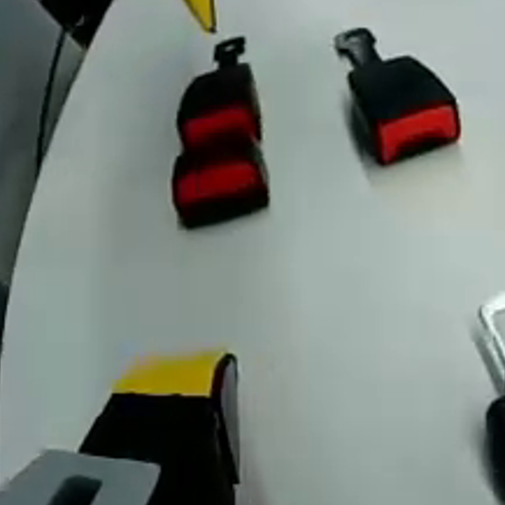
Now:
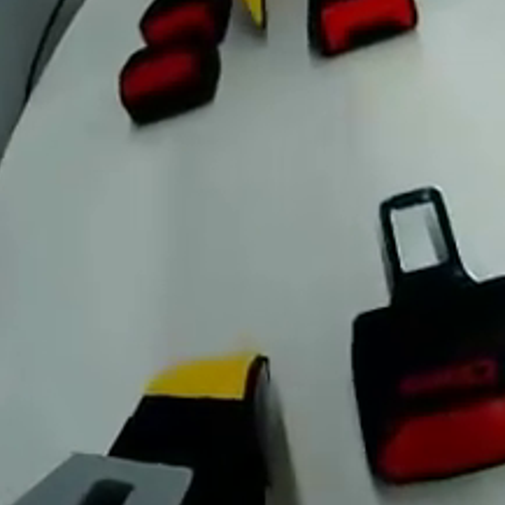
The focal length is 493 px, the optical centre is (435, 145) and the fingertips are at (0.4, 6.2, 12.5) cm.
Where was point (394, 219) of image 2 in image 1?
[492, 319]
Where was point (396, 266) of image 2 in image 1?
[502, 357]
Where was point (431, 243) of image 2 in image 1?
out of view
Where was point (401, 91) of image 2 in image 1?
[456, 201]
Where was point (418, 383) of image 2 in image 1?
out of view
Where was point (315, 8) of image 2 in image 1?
[369, 121]
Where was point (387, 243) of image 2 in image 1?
[489, 339]
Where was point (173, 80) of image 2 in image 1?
[233, 189]
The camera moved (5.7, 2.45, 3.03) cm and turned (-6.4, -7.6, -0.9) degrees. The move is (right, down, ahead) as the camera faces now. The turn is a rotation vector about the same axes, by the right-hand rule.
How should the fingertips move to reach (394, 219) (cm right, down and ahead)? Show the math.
Same point in image 1: (492, 319)
Lens distortion: small
Corrected for the turn = (492, 319) rotated by (6.4, 7.6, 0.9) degrees = (554, 264)
Parallax in x = 554 - 394 = 160 px
Pixels from centre = 554 - 435 = 119 px
Depth = (focal length * move right - pixels from centre * move ahead) / parallax = (493 * 5.7 - 119 * 3.03) / 160 = (2810.1 - 360.57) / 160 = 2449.53 / 160 = 15.3 cm
Right of the camera = (x - centre x) * depth / focal length = (394 - 435) * 15.3 / 493 = -1.3 cm
Down from the camera = (y - centre y) * depth / focal length = (219 - 145) * 15.3 / 493 = 2.3 cm
Offset = (right, down, depth) - fingertips = (-1.3, 2.3, 15.3) - (0.4, 6.2, 12.5) = (-1.7, -3.9, 2.8) cm
If I closed now, would that point be between the fingertips? no
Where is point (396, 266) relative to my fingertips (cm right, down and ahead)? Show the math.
Same point in image 1: (502, 357)
Lens distortion: large, but it has little effect on this depth
Corrected for the turn = (502, 357) rotated by (6.4, 7.6, 0.9) degrees = (563, 301)
Parallax in x = 563 - 396 = 167 px
Pixels from centre = 563 - 435 = 128 px
Depth = (focal length * move right - pixels from centre * move ahead) / parallax = (493 * 5.7 - 128 * 3.03) / 167 = (2810.1 - 387.84) / 167 = 2422.26 / 167 = 14.5 cm
Right of the camera: about -1.2 cm
Down from the camera: about 3.7 cm
Offset = (right, down, depth) - fingertips = (-1.2, 3.7, 14.5) - (0.4, 6.2, 12.5) = (-1.6, -2.5, 2.0) cm
If I closed now, would that point be between the fingertips? no
